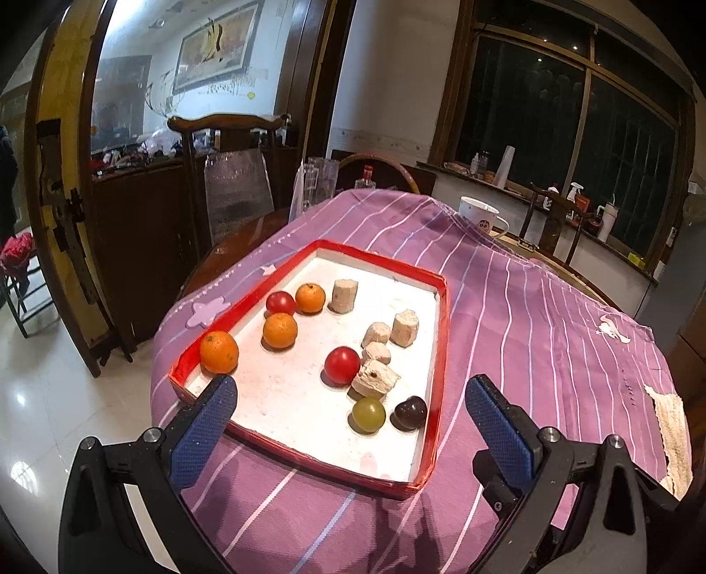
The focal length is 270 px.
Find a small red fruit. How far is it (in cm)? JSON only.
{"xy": [280, 303], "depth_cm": 27.6}
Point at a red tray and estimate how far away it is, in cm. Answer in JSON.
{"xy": [309, 464], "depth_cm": 15.0}
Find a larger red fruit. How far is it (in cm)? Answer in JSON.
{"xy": [342, 365], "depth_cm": 21.9}
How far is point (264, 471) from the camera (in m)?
0.155
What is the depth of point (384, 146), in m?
1.689
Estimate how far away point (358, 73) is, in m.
1.483
